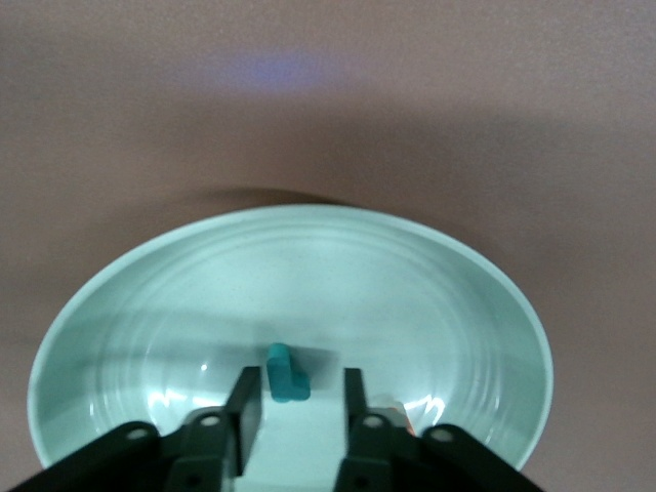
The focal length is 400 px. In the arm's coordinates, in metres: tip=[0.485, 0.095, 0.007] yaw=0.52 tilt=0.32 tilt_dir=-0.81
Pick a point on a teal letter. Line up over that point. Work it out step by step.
Teal letter: at (285, 374)
Spot straight below the gripper: (304, 391)
Offset right in the image: about -0.007 m
Offset up in the image: about 0.011 m
Image right, in the arm's axes = (cos(yaw), sin(yaw)) = (cos(0.52), sin(0.52)) = (0.868, 0.497)
Image up, in the arm's axes = (-sin(yaw), cos(yaw)) = (-0.497, 0.868)
Move = offset right * image right + offset up * image up = -0.007 * (0.868, 0.497) + 0.011 * (-0.497, 0.868) = (-0.012, 0.006) m
Target = tip + move = (0.485, 0.095) + (-0.012, 0.006) = (0.473, 0.101) m
Length of the move = sqrt((-0.012)^2 + 0.006^2) = 0.013 m
Lined up already (within 0.02 m)? 0.013 < 0.02, so yes
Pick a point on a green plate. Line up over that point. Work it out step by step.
Green plate: at (482, 306)
Spot straight below the gripper: (304, 391)
Offset right in the image: about 0.069 m
Offset up in the image: about 0.039 m
Image right, in the arm's axes = (cos(yaw), sin(yaw)) = (cos(0.52), sin(0.52)) = (0.868, 0.497)
Image up, in the arm's axes = (-sin(yaw), cos(yaw)) = (-0.497, 0.868)
Move = offset right * image right + offset up * image up = 0.069 * (0.868, 0.497) + 0.039 * (-0.497, 0.868) = (0.041, 0.068) m
Target = tip + move = (0.485, 0.095) + (0.041, 0.068) = (0.526, 0.163) m
Length of the move = sqrt(0.041^2 + 0.068^2) = 0.079 m
Lined up already (within 0.02 m)? 0.079 >= 0.02, so no
